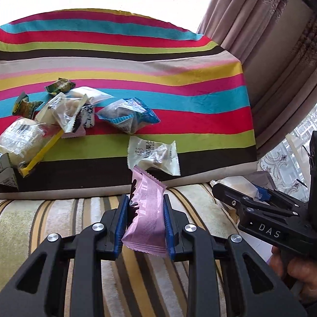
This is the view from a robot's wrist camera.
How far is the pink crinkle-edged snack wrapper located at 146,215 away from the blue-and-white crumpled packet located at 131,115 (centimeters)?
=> 15.9
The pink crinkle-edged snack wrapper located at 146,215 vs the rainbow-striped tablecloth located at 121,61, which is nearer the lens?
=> pink crinkle-edged snack wrapper
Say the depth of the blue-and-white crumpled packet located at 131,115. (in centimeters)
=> 21.1
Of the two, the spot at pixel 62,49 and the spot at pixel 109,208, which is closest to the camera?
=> spot at pixel 109,208
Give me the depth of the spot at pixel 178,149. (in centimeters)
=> 26.8
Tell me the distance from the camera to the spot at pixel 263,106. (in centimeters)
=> 75.3
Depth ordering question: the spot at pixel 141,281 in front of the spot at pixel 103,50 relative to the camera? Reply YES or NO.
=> YES
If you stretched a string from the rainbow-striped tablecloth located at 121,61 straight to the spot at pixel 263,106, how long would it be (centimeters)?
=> 87.9
